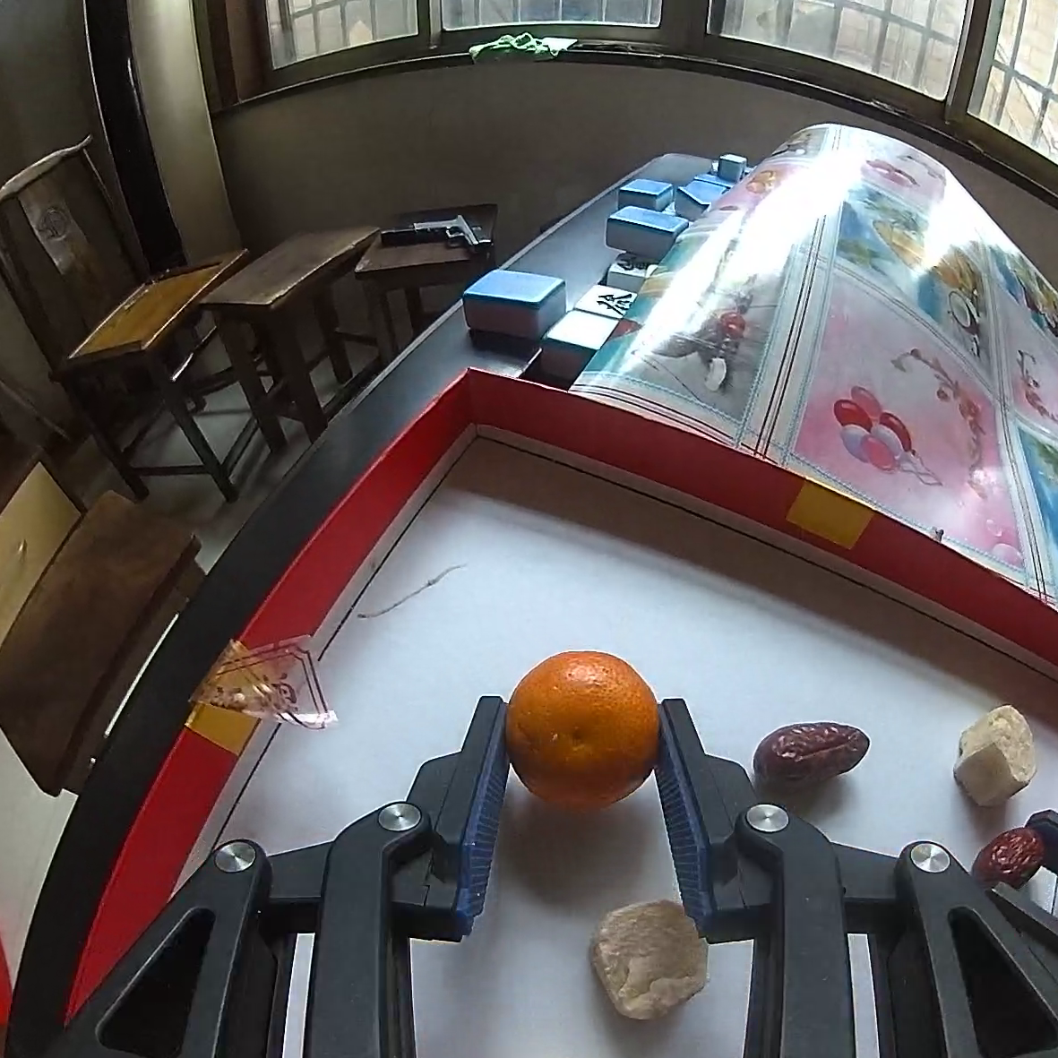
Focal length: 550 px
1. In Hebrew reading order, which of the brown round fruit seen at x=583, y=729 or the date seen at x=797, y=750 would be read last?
The brown round fruit.
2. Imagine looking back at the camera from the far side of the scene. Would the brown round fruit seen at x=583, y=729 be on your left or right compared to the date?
Right.
